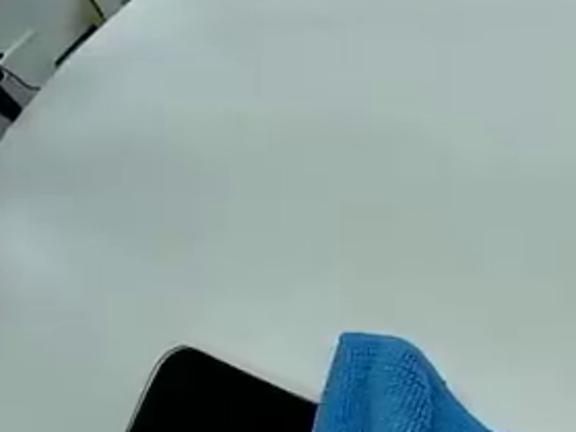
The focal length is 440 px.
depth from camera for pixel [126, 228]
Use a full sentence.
In this image, the depth of pixel [126, 228] is roughly 0.266 m.

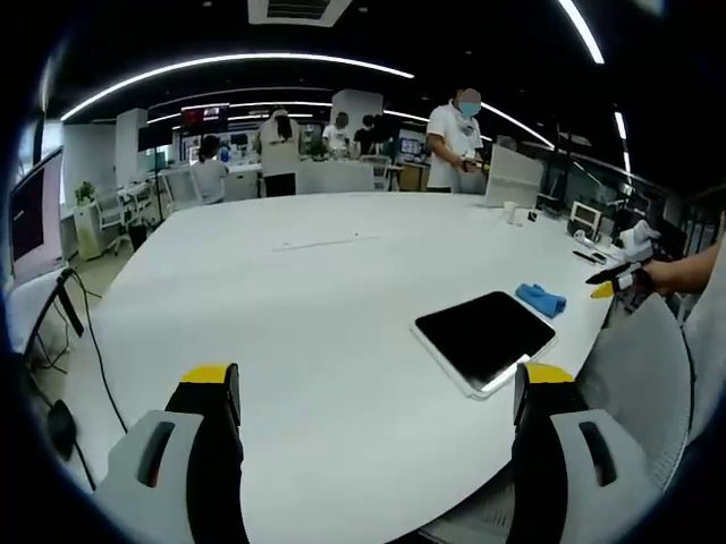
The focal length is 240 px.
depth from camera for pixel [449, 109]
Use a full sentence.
In this image, the depth of pixel [449, 109] is roughly 1.523 m.

